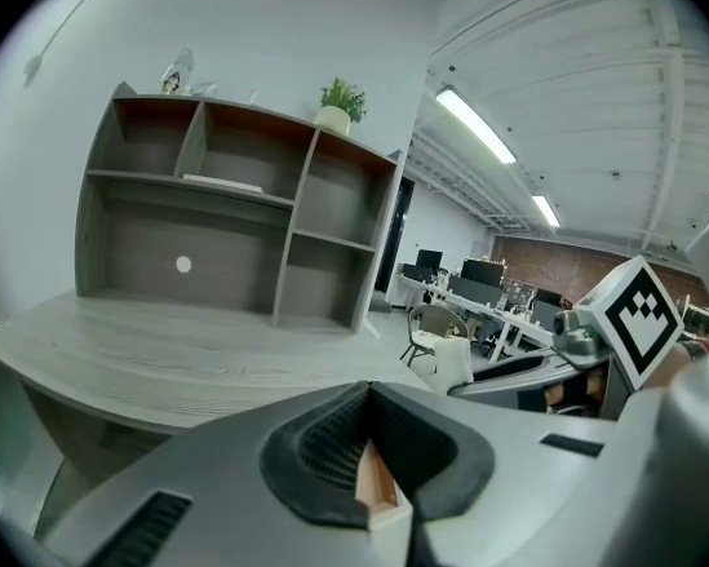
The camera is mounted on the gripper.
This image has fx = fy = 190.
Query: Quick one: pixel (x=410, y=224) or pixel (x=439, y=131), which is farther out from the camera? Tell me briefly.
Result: Pixel (x=410, y=224), I'd say.
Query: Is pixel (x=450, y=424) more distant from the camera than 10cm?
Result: no
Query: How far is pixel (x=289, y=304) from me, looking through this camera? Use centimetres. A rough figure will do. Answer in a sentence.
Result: Its depth is about 62cm.
